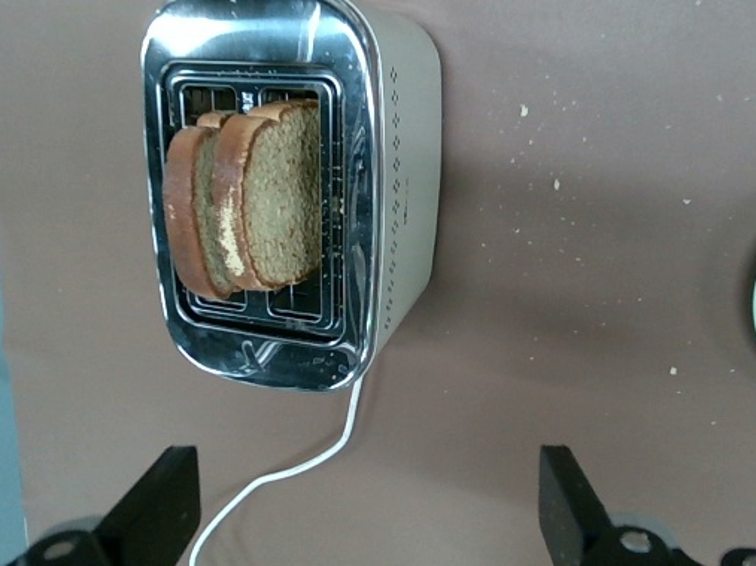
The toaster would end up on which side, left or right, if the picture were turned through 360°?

left

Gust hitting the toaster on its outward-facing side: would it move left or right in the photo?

right

